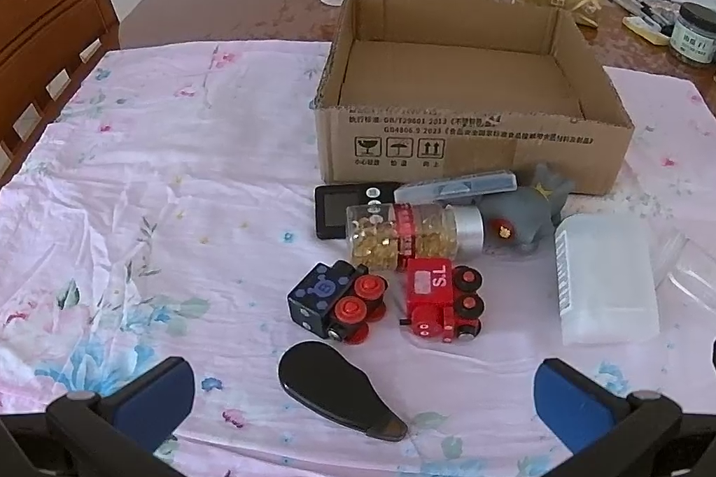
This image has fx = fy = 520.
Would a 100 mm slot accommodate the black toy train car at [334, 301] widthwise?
yes

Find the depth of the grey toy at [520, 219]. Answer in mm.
353

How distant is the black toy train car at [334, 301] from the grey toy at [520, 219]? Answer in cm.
14.2

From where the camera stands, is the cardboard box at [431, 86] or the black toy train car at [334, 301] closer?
black toy train car

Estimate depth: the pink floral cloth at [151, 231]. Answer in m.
0.384

